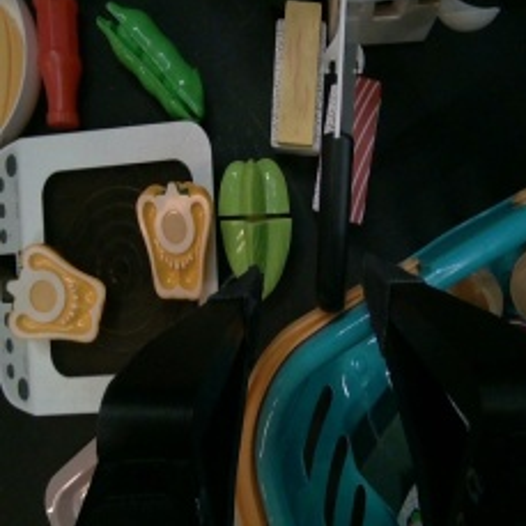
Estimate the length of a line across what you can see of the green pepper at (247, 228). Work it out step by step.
Real size: about 5.2 cm
Opposite edges: (221, 232), (291, 224)
Apparent size = sqrt((291 - 221)^2 + (232 - 224)^2) = 70 px
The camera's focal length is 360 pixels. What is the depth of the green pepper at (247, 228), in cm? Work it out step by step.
Depth = focal length * real size / apparent size = 360 * 5.2 / 70 = 26.7 cm
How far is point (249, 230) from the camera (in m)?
0.252
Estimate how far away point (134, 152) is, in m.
0.264
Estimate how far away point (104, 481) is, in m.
0.070
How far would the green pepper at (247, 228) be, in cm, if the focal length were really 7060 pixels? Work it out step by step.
Depth = focal length * real size / apparent size = 7060 * 5.2 / 70 = 524.5 cm
